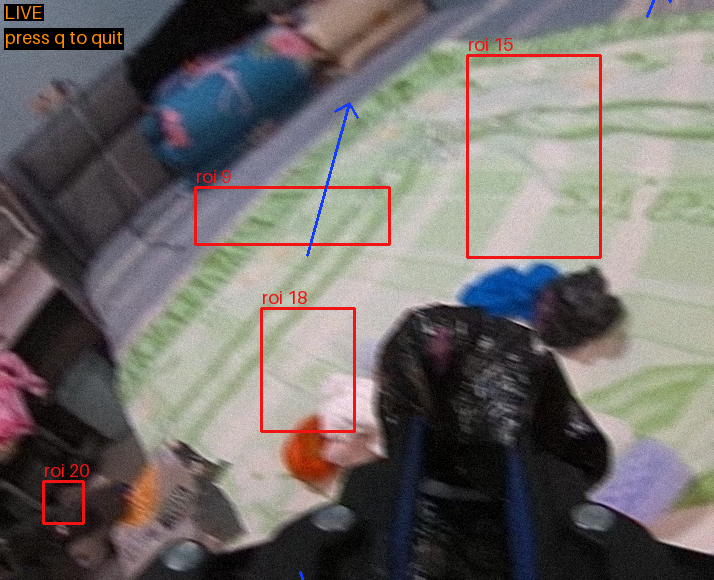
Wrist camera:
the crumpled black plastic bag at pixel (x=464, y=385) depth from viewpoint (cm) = 11.6
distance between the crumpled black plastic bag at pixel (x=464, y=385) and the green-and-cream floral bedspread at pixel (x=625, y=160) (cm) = 51.8
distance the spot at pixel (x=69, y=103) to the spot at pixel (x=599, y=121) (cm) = 203.4
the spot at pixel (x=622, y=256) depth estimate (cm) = 42.4
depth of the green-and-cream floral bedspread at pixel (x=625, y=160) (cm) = 50.9
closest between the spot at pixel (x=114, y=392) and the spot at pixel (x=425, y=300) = spot at pixel (x=425, y=300)
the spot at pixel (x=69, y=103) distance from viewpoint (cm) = 175.0
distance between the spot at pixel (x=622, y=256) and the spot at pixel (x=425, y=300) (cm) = 22.3
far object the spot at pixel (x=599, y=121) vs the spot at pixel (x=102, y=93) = spot at pixel (x=102, y=93)
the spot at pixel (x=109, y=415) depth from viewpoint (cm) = 169.6
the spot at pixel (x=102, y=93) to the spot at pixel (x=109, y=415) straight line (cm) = 127.7
